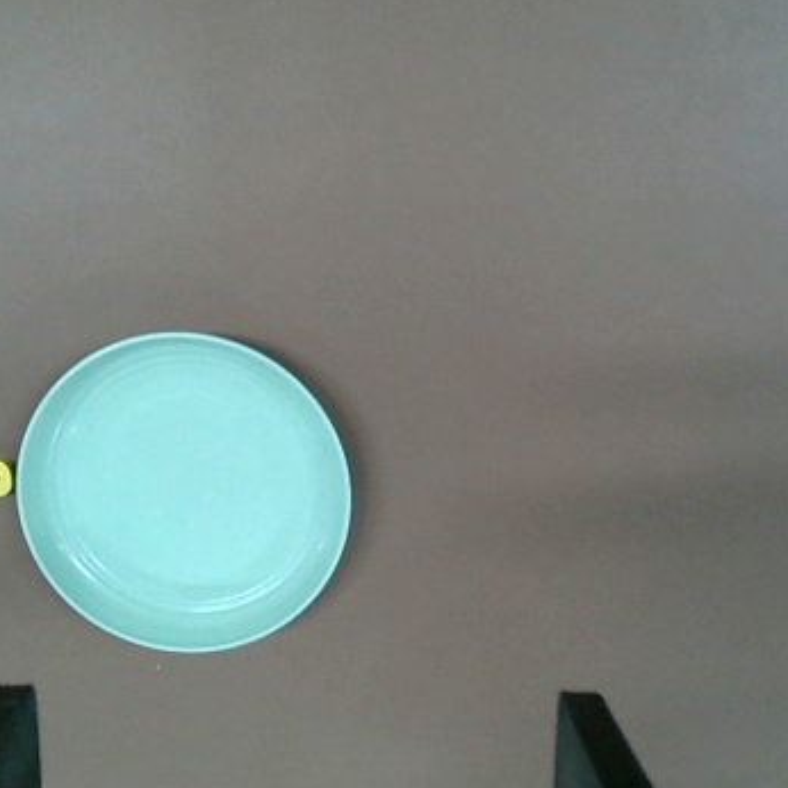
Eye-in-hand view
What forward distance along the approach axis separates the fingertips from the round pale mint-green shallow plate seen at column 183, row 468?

37.4 cm

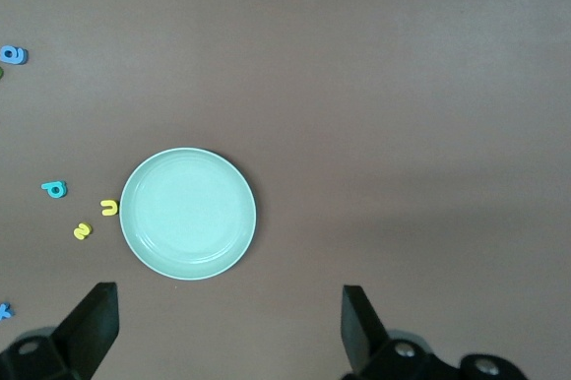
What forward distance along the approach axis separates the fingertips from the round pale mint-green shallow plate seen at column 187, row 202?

40.2 cm

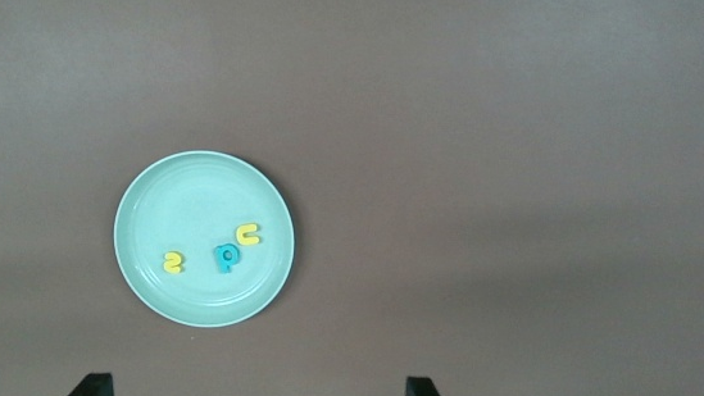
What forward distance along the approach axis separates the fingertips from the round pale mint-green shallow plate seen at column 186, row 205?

39.7 cm

